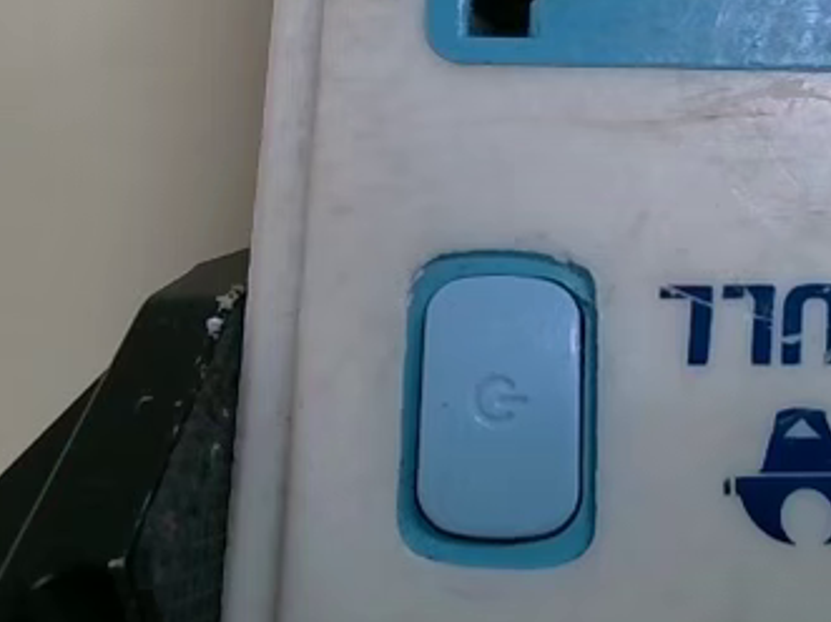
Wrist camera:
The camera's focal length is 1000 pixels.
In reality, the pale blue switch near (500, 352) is 11 mm wide.
